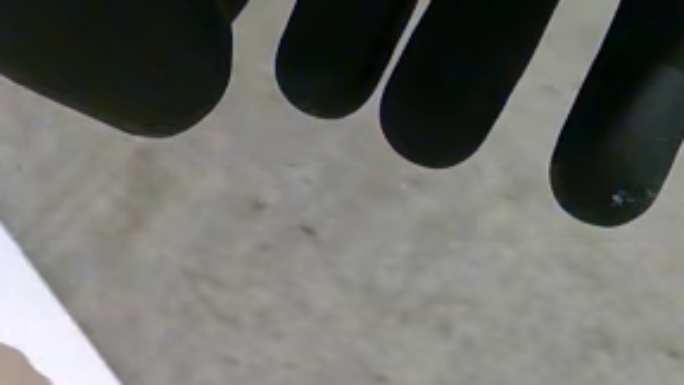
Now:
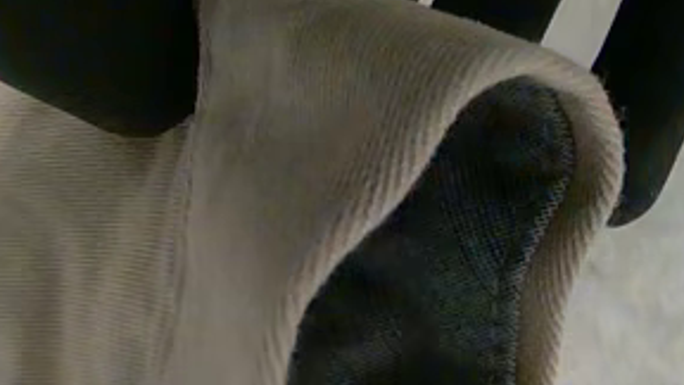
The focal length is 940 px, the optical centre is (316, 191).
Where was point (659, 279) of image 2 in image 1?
[377, 251]
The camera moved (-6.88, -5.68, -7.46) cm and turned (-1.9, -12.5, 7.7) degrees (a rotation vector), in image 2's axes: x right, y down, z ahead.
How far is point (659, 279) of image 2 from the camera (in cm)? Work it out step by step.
Match in image 1: (377, 251)
Lens distortion: small
Without the rotation = (377, 251) rotated by (1.9, 12.5, -7.7) degrees = (594, 198)
Parallax in y = 198 - 279 = -81 px
Pixels from centre = 198 - 191 = 7 px
Depth = (focal length · move down - pixels from centre · move ahead) / parallax = (940 · (-5.68) - 7 · (-7.46)) / (-81) = (-5339.2 - (-52.22)) / (-81) = -5286.98 / (-81) = 65.3 cm
